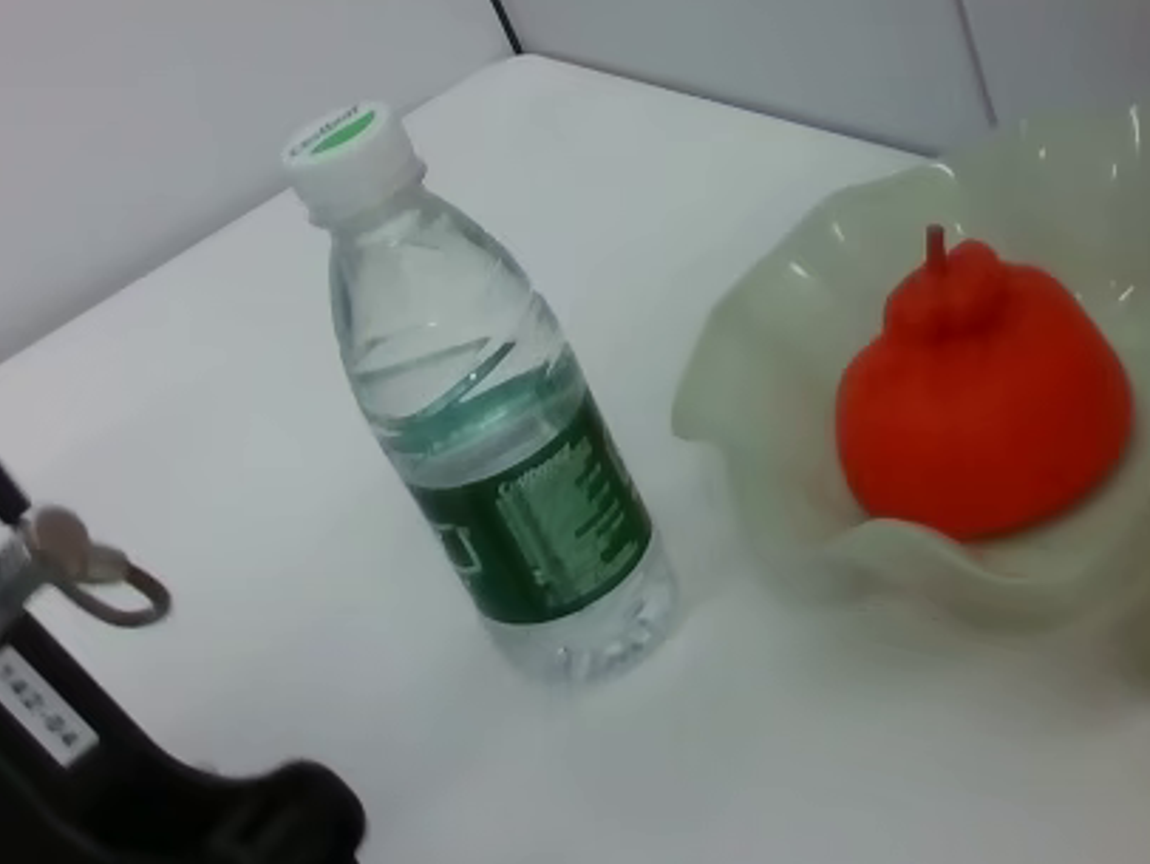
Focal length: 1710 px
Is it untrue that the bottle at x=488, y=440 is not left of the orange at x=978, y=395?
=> Yes
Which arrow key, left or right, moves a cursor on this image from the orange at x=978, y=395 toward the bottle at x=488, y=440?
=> Left
